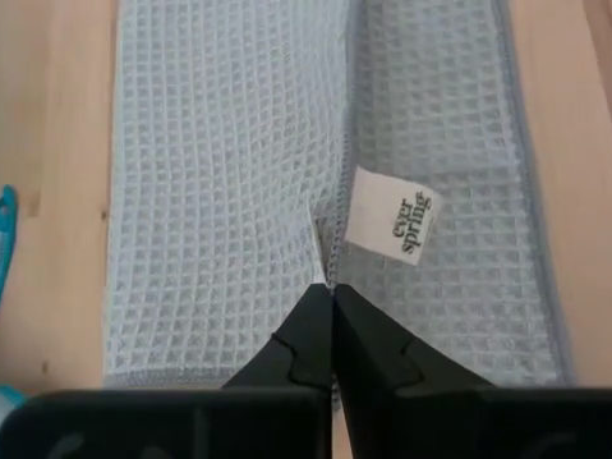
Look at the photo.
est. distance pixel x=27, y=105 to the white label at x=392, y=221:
232 mm.
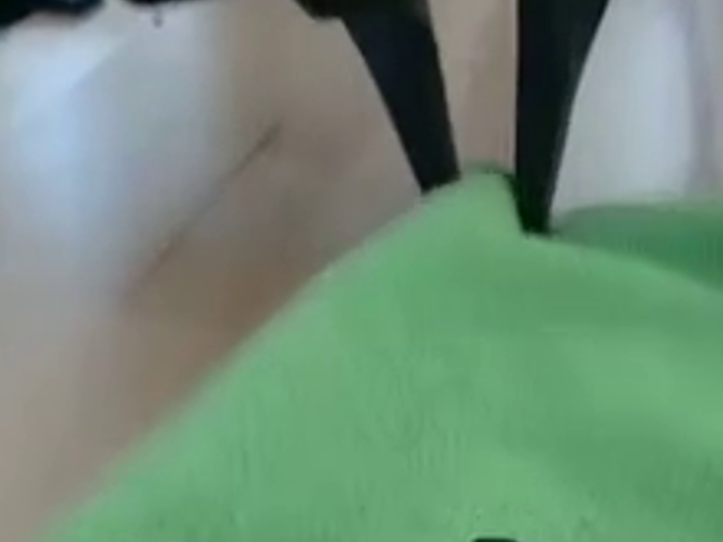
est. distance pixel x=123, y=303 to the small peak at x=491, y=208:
81 mm.
